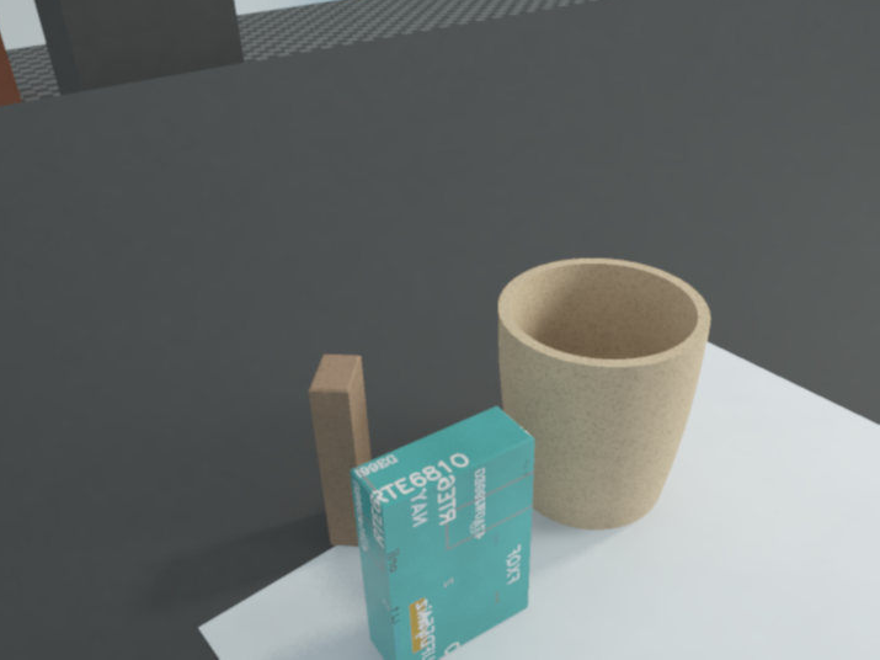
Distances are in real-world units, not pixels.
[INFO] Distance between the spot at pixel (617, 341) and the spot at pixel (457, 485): 0.144 m
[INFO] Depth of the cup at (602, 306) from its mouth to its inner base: 0.088 m
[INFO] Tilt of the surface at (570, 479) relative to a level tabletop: 83 degrees
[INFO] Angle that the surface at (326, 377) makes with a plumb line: 90 degrees
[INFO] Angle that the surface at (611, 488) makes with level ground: 83 degrees
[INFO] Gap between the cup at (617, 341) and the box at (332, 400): 0.056 m
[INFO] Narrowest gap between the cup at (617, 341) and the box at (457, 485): 0.029 m
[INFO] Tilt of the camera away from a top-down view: 57 degrees
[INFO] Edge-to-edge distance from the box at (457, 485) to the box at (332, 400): 0.040 m
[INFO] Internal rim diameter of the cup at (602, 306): 0.074 m
